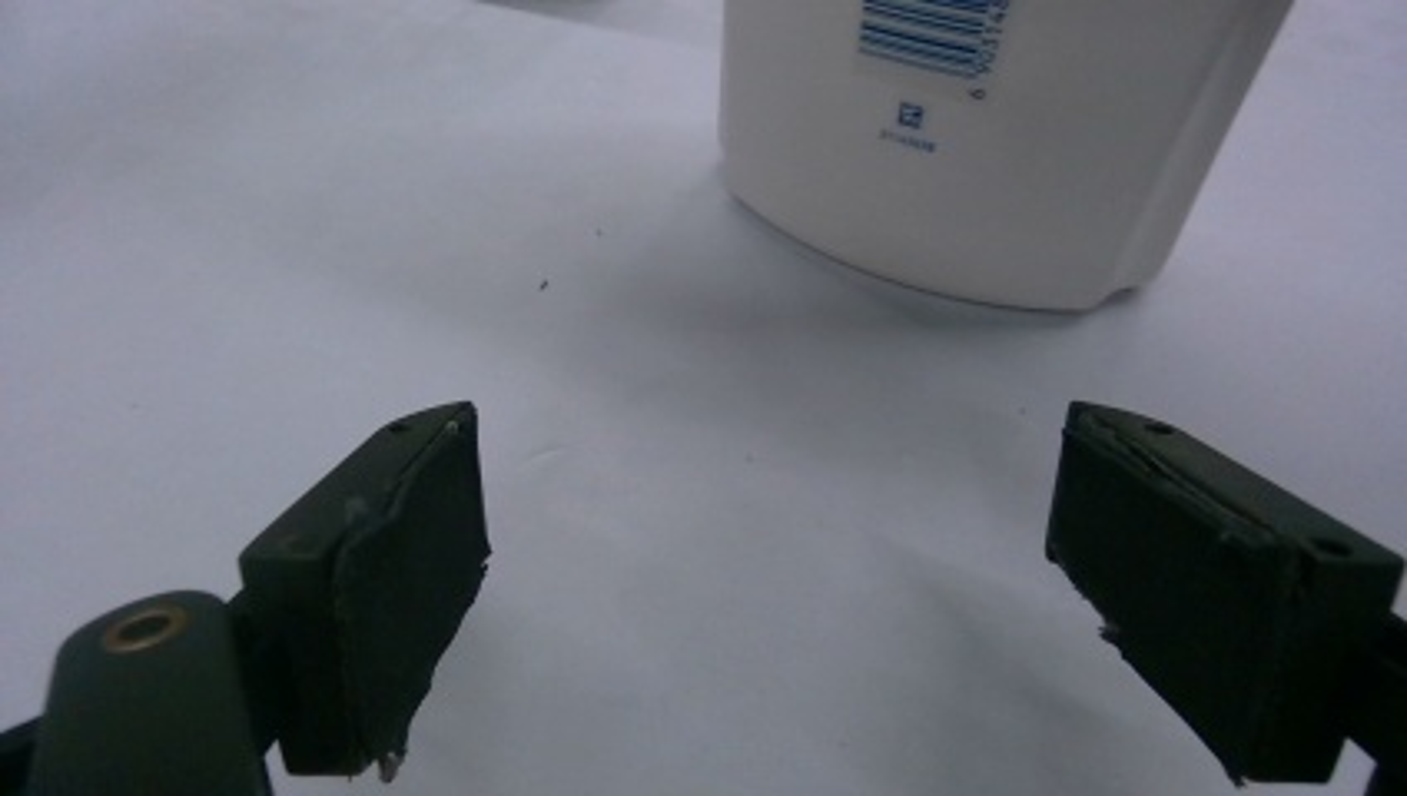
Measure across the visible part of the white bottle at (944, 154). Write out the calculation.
Physical size ≈ 9.4 cm
Edge pixels: (725, 154), (1212, 154)
Size in the image = 1212 - 725 = 487 px
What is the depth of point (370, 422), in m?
0.147
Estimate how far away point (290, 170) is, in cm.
19.9
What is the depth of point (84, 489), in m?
0.143
